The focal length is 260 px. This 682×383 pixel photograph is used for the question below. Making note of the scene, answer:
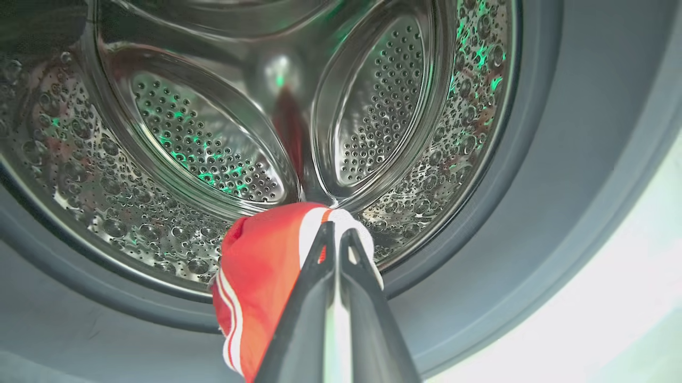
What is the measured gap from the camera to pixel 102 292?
0.15 m

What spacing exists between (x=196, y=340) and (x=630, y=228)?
0.742 feet

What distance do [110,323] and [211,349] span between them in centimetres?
5.7

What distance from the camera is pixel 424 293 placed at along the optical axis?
0.13 metres

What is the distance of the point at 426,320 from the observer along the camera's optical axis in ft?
0.41

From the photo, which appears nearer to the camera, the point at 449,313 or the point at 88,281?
the point at 449,313

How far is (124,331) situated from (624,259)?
0.26m

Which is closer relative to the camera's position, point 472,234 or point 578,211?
point 578,211

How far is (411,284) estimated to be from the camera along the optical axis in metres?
0.14

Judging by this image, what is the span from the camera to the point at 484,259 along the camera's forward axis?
11.8 cm

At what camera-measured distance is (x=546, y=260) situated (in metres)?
0.10

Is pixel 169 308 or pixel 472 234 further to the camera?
pixel 169 308

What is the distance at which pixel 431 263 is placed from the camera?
0.14 metres

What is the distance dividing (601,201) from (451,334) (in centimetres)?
8.1

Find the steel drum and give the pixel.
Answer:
[213, 133]

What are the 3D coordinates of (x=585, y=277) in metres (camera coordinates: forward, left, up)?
(0.124, -0.121, -0.034)

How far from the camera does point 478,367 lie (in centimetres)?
14.8

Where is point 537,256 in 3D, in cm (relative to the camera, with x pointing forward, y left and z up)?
(10.4, -8.1, -2.0)
